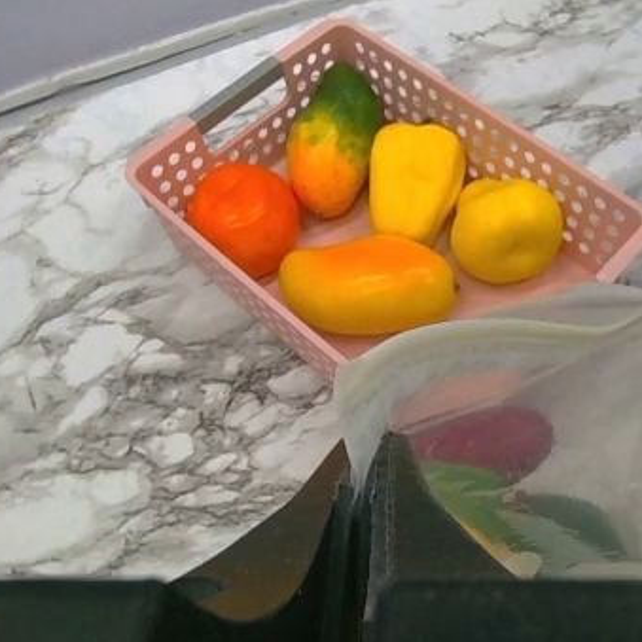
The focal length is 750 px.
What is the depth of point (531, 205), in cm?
48.7
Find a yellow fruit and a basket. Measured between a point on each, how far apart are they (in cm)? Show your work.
Yellow fruit: at (506, 233), depth ≈ 48.7 cm
Basket: at (608, 228), depth ≈ 49.6 cm
Difference in the image plane ≈ 7.0 cm
Depth difference = 49.6 - 48.7 = 0.9 cm
Straight-line distance = √(difference in the image plane² + depth difference²) = √(7.0² + 0.9²) = 7.1 cm
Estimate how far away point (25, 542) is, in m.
0.460
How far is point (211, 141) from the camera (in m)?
0.600
